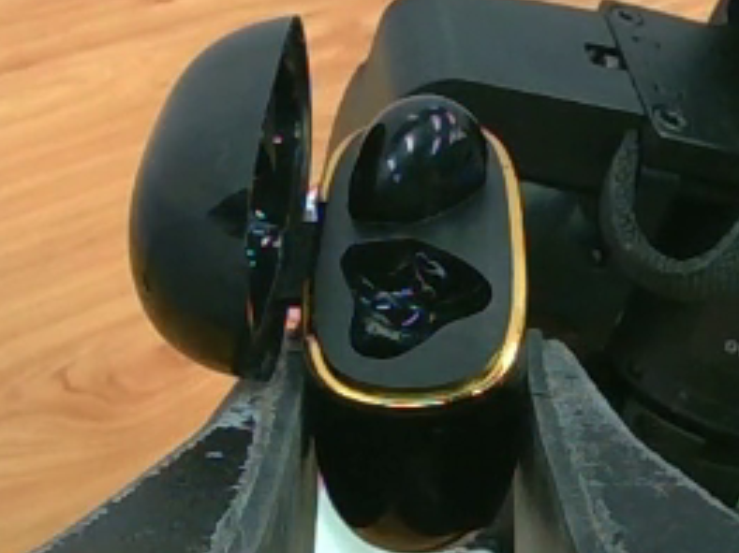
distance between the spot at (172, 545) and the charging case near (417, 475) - 2.5 cm
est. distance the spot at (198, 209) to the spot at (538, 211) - 11.4 cm
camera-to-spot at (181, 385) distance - 47.7 cm
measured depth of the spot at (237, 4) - 71.3 cm
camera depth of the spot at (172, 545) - 8.4 cm
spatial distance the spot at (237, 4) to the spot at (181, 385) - 31.1 cm
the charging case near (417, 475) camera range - 10.1 cm
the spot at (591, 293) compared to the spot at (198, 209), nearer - the spot at (198, 209)
